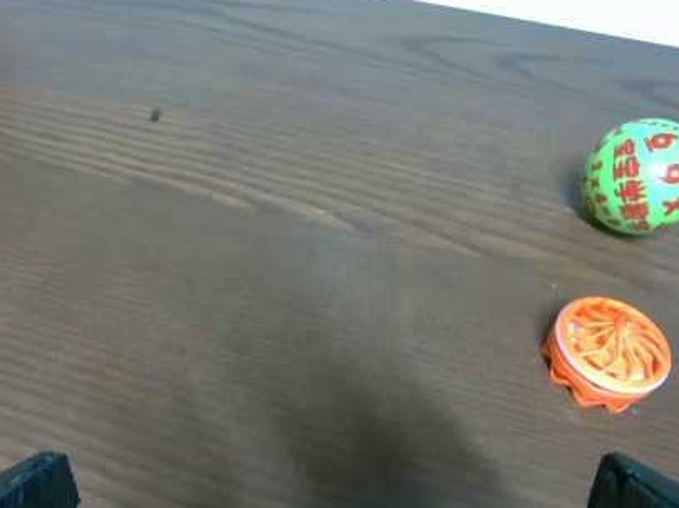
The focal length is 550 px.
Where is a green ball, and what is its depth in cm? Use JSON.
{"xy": [644, 181], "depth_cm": 29.1}
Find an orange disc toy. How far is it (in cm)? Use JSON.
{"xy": [607, 351], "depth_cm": 24.2}
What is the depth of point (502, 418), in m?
0.24
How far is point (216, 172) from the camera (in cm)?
33.8
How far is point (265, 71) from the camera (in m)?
0.42
